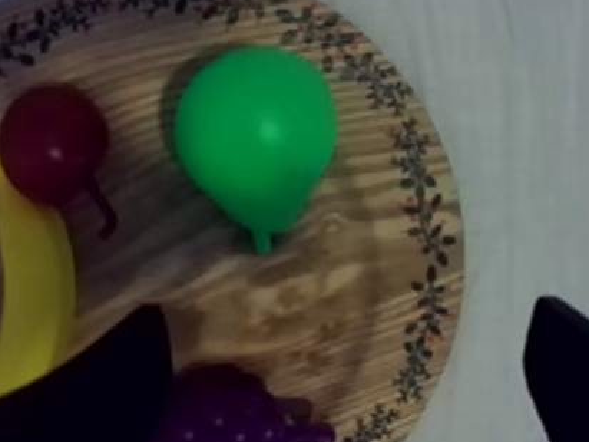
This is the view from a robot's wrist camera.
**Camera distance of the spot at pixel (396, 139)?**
The camera is 0.283 metres from the spot at pixel (396, 139).

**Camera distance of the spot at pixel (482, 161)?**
The camera is 0.313 metres from the spot at pixel (482, 161).

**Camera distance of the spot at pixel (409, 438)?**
The camera is 0.329 metres from the spot at pixel (409, 438).

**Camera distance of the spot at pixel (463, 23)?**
The camera is 0.299 metres from the spot at pixel (463, 23).

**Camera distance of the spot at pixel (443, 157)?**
The camera is 0.291 metres from the spot at pixel (443, 157).

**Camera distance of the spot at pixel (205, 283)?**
The camera is 0.279 metres from the spot at pixel (205, 283).

